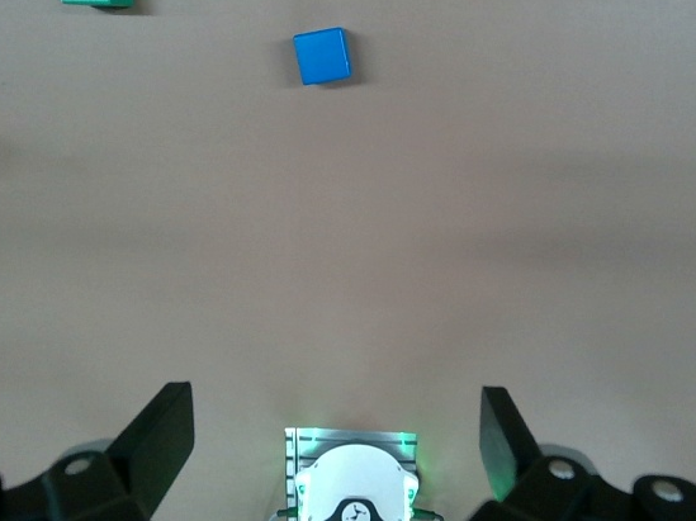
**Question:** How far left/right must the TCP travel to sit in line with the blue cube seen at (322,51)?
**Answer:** 1.5 inches to the left

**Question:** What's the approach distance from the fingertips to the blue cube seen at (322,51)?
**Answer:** 14.0 inches

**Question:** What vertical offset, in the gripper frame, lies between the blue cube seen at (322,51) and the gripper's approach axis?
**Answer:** 7.5 inches up

